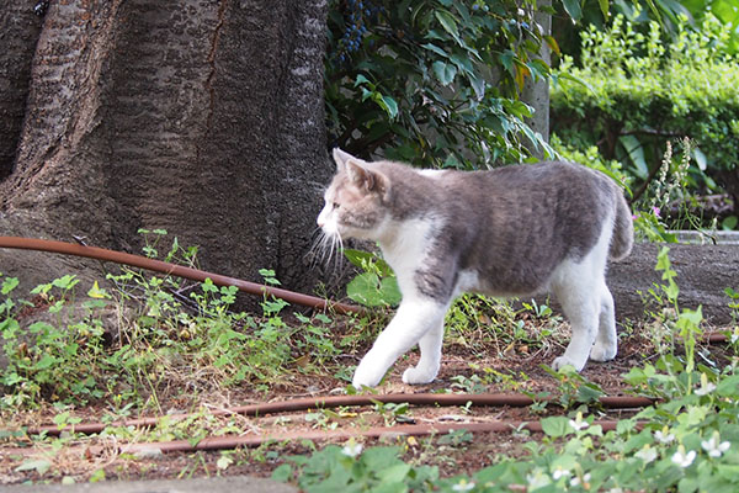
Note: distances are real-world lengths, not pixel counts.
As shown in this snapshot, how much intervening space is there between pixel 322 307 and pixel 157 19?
1.43m

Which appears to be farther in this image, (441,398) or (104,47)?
(104,47)

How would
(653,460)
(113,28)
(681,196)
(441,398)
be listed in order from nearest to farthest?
(653,460) < (441,398) < (113,28) < (681,196)

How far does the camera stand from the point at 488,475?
2.13 metres

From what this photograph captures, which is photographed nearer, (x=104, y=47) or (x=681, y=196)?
(x=104, y=47)

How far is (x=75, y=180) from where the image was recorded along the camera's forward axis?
12.5 feet

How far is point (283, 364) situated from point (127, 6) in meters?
1.65

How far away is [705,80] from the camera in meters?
8.91

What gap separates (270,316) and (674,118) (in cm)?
639

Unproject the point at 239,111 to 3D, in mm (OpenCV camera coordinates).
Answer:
(-571, -593, 3910)

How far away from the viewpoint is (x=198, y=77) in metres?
3.85

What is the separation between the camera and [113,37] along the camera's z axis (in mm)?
3779

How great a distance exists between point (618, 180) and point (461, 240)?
7.71 ft

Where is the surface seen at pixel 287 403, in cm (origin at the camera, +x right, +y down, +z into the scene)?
(-28, 53, 299)

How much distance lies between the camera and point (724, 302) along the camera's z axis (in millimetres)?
4371

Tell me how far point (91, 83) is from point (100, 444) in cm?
174

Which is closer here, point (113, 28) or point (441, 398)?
point (441, 398)

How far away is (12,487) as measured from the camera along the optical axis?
2.31 meters

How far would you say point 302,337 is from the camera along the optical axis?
3984 mm

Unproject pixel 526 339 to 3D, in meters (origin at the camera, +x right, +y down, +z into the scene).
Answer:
(0.72, 0.43, 4.08)

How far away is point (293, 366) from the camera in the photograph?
3596 millimetres

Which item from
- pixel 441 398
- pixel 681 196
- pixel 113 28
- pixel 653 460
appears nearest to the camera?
pixel 653 460

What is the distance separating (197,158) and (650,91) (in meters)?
6.23
